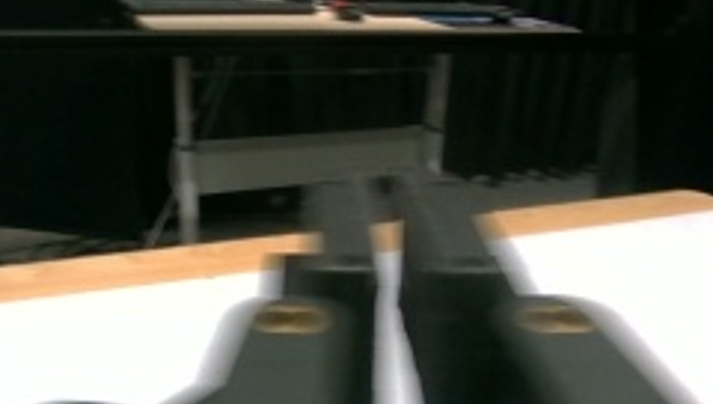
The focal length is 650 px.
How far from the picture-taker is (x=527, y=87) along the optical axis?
2622 mm

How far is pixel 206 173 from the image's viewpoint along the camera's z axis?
5.932ft

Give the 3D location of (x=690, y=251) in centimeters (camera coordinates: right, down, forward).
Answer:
(28.3, 4.2, 55.3)

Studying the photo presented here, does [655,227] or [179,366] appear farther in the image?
[655,227]

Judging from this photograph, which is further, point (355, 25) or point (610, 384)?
point (355, 25)

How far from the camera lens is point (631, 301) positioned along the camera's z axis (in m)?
0.46

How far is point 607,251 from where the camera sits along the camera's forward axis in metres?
0.54

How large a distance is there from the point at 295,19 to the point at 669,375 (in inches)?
48.62

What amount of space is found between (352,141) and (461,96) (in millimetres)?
745

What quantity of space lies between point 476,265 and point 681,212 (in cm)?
69.4

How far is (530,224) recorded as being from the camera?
0.64 m

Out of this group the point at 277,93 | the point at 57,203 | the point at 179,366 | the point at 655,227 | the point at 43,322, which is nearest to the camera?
the point at 179,366

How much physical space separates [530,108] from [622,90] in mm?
1044

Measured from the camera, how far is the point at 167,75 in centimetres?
191.0

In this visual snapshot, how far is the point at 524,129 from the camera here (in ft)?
8.79

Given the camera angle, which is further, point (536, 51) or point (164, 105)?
point (164, 105)

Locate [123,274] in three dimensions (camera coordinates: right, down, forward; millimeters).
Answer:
(-183, 57, 493)

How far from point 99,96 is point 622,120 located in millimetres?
1425

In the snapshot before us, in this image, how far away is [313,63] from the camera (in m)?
2.20

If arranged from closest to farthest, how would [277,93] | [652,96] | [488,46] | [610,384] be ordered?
[610,384] → [488,46] → [652,96] → [277,93]

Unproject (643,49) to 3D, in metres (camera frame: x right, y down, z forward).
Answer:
(0.638, -0.339, 1.483)

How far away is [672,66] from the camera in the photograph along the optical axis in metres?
1.42

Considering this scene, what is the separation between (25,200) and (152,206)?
1.218ft
